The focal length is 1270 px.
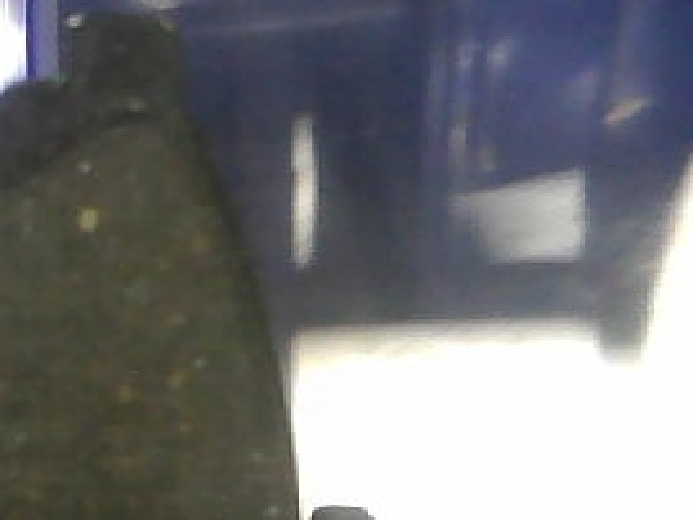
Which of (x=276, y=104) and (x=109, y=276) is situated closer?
(x=109, y=276)

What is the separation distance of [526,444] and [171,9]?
264 millimetres

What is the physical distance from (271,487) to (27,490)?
21 mm

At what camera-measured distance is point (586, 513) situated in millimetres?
409

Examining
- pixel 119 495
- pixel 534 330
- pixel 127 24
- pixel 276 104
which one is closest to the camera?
pixel 119 495

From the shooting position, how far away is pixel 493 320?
459 millimetres

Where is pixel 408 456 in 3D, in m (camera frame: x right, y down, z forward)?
(0.019, 0.062, 0.410)

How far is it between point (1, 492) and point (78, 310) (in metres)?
0.017

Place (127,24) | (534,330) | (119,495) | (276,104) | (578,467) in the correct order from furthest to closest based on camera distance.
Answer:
(276,104) → (534,330) → (578,467) → (127,24) → (119,495)

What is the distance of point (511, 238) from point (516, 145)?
0.195 feet

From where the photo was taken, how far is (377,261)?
472mm

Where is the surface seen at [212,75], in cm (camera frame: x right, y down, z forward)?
(-5.6, -7.8, 53.7)

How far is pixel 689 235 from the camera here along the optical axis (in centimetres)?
51.4

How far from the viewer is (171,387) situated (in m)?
0.111

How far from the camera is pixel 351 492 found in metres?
0.396

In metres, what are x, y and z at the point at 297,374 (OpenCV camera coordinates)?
(-0.016, 0.038, 0.422)

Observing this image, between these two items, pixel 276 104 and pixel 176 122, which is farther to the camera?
pixel 276 104

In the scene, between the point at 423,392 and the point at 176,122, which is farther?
the point at 423,392

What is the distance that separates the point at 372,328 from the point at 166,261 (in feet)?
1.100

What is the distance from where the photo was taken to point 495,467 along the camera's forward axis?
414 millimetres

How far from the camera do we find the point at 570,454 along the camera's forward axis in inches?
16.68

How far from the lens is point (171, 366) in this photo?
0.365 feet

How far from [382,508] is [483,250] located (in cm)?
12.6
